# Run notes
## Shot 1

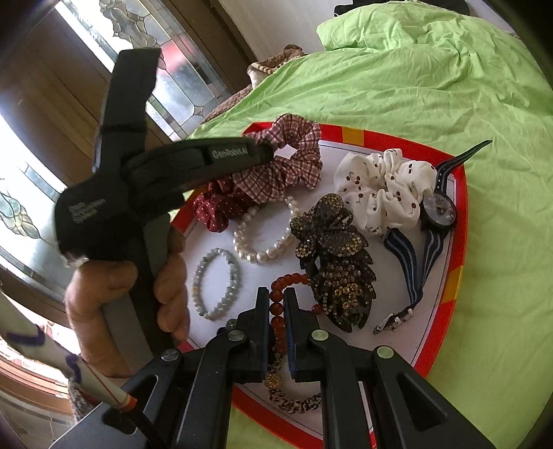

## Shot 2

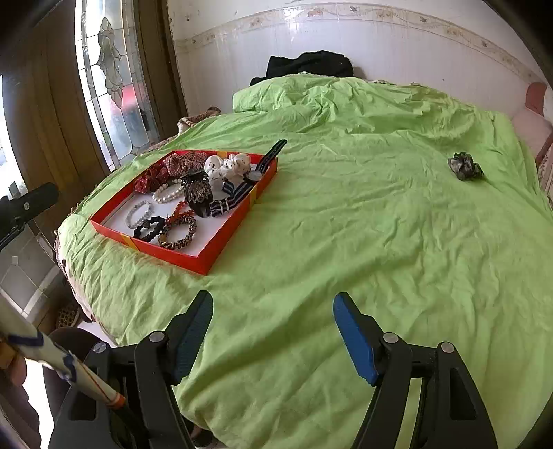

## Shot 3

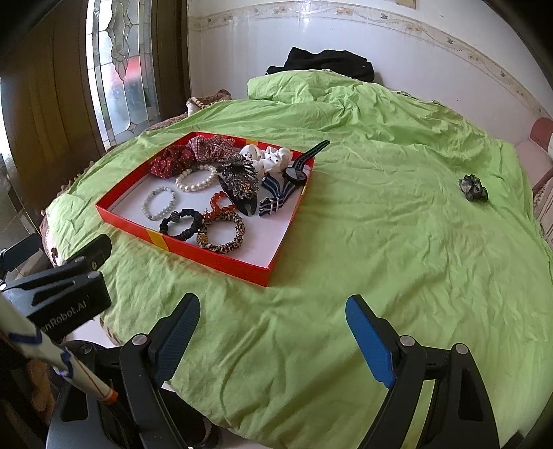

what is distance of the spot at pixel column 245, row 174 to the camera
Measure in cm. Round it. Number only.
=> 26
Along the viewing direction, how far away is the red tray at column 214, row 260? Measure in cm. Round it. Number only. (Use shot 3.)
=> 19
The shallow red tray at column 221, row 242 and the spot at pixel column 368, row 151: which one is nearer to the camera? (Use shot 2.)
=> shallow red tray at column 221, row 242
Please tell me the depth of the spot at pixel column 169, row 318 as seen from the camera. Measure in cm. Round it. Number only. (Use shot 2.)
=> 18
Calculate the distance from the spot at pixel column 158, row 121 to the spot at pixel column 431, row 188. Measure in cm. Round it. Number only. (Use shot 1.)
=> 91
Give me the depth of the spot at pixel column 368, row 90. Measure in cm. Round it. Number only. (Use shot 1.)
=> 26
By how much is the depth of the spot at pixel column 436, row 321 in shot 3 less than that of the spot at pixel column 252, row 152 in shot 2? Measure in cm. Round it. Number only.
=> 29
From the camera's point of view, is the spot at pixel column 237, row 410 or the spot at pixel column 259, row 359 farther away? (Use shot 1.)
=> spot at pixel column 237, row 410
